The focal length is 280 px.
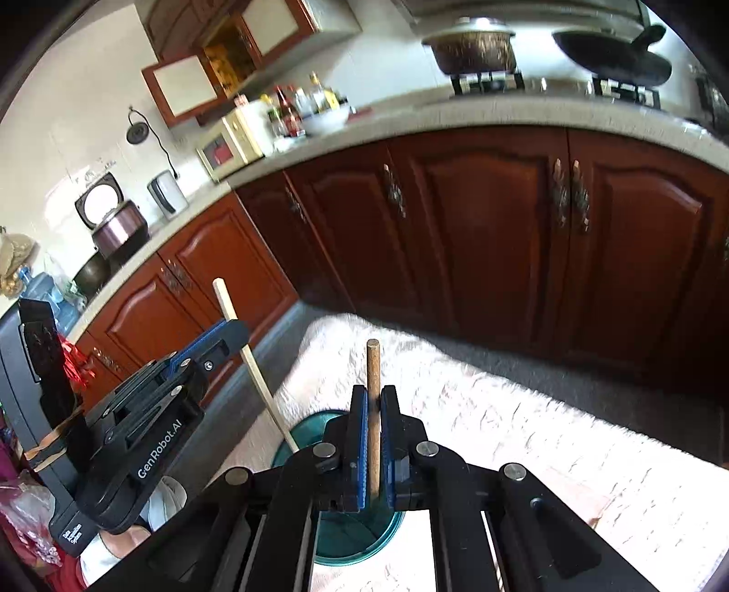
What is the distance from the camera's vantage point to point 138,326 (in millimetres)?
836

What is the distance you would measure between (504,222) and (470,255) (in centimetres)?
14.4

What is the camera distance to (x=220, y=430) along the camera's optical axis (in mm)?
1139

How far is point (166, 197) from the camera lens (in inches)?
36.20

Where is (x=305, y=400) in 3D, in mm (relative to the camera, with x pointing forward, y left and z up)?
(387, 89, -111)

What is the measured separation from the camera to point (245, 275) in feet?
3.884

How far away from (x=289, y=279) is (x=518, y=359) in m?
1.107

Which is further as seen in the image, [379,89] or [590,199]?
[379,89]

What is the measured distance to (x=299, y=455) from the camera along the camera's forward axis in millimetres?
74

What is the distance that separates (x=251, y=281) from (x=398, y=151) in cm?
92.3

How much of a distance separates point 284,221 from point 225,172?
25.06 inches

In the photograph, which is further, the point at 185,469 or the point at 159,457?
the point at 185,469

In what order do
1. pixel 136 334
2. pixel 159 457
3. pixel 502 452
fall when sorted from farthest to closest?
pixel 136 334
pixel 502 452
pixel 159 457

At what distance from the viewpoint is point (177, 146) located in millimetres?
1107

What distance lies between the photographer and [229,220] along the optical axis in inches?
41.15

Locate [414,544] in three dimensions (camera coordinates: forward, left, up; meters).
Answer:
(0.226, -0.049, -0.233)

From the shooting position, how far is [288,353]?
1.316 m
